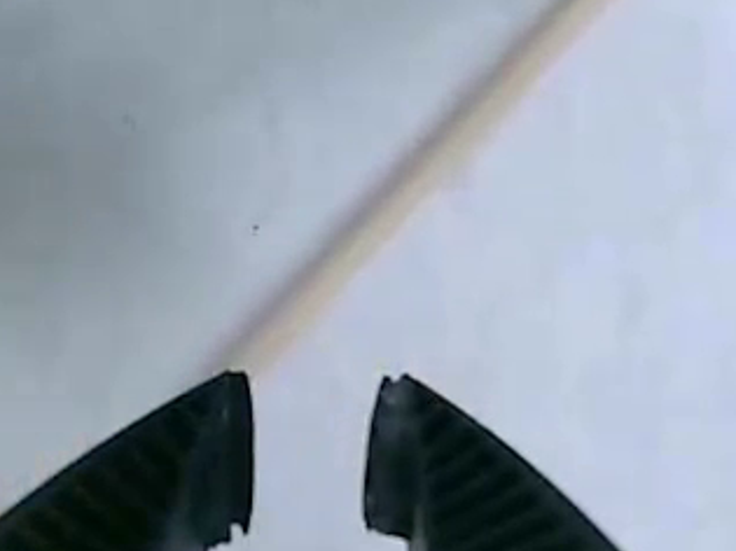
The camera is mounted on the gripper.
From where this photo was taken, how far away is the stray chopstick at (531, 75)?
18.2 centimetres.
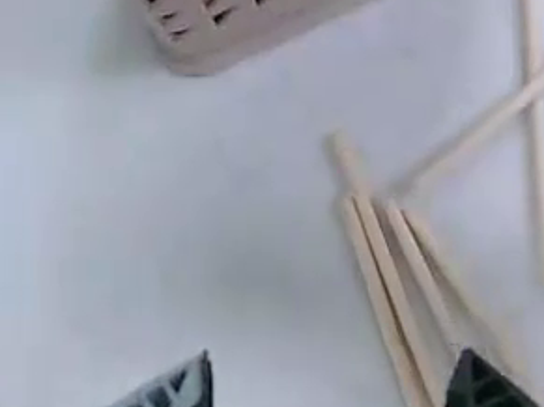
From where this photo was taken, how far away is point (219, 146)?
31.8 centimetres.
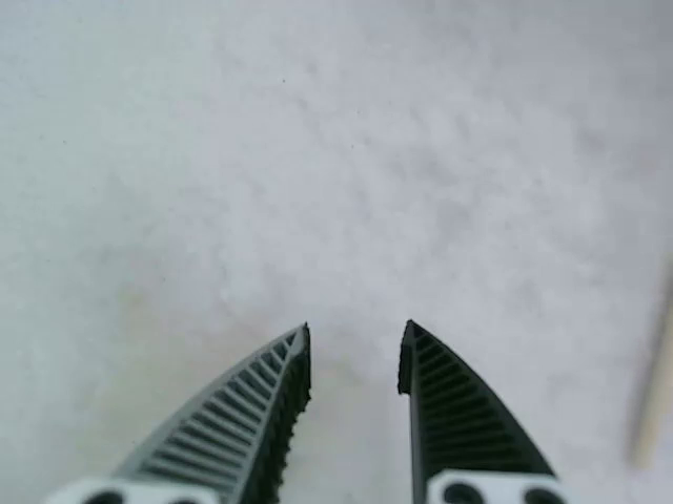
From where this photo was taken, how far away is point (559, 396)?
14.2 centimetres.
